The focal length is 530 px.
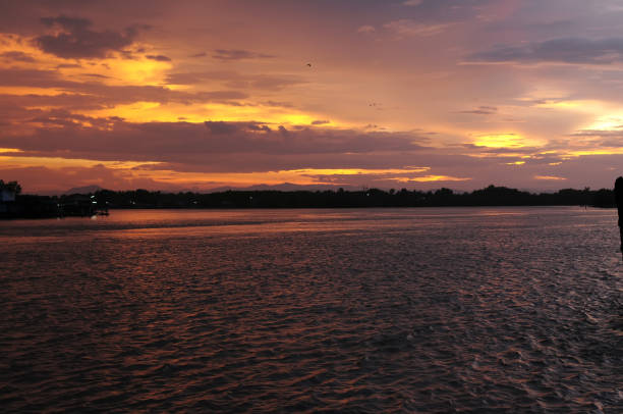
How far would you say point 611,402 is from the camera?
12555mm

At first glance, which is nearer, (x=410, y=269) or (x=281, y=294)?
(x=281, y=294)

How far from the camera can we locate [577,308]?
24.7 meters

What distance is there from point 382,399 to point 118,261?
4431 cm

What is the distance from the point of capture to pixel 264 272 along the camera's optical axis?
41438 millimetres

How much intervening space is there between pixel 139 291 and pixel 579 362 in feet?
81.1

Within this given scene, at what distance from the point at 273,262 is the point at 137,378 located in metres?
34.7

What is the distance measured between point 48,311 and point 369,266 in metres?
26.4

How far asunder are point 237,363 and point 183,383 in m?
2.23

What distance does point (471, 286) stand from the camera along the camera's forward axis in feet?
107

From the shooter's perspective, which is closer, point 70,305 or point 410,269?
point 70,305

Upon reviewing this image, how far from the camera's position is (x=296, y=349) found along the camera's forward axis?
17984mm

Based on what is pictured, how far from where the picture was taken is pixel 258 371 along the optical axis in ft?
51.0

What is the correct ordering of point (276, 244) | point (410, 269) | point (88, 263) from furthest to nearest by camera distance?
point (276, 244) > point (88, 263) > point (410, 269)

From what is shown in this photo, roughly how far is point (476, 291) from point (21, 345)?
2286 centimetres

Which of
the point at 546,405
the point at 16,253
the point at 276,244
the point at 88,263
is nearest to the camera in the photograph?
the point at 546,405

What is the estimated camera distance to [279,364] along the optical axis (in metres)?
16.2

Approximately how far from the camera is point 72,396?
533 inches

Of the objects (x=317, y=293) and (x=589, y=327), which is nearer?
(x=589, y=327)

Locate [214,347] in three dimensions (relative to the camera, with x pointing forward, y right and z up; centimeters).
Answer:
(1844, -336, -484)

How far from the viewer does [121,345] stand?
18891 millimetres

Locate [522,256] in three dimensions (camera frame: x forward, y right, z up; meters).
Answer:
(52.69, 20.85, -4.87)

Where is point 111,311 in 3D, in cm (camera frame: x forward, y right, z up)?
(2544, -953, -497)
